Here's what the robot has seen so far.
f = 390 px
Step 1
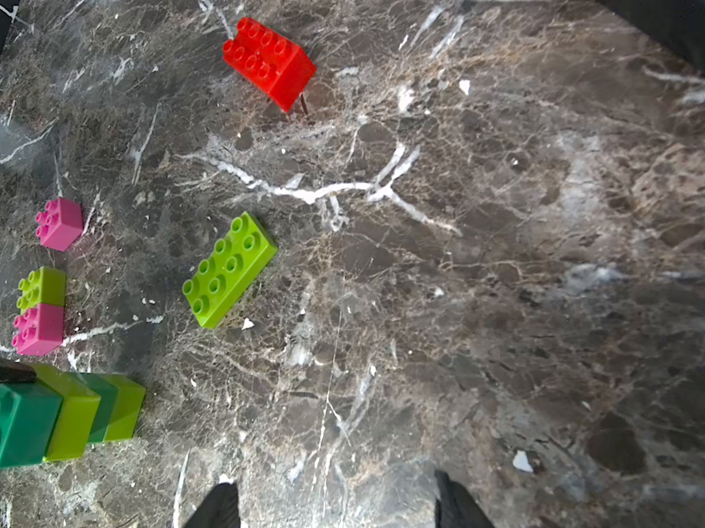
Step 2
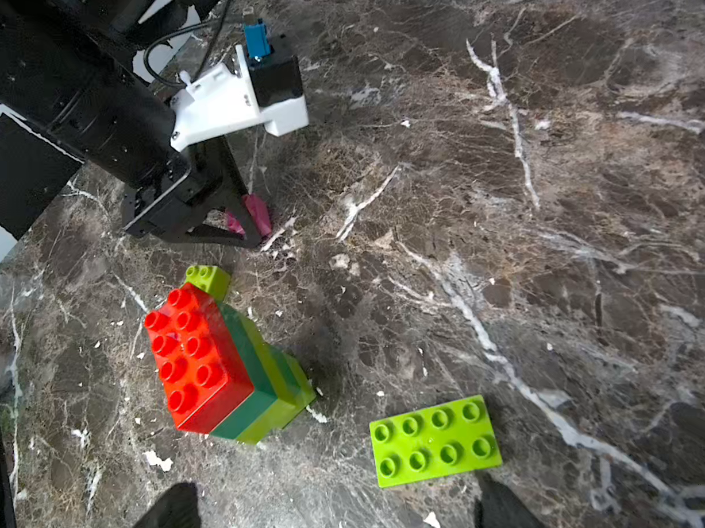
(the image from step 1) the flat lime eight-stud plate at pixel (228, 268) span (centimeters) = 6
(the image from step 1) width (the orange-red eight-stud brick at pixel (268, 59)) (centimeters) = 3
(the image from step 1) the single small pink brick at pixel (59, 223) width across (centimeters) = 4
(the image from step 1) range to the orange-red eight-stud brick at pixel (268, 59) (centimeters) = 24
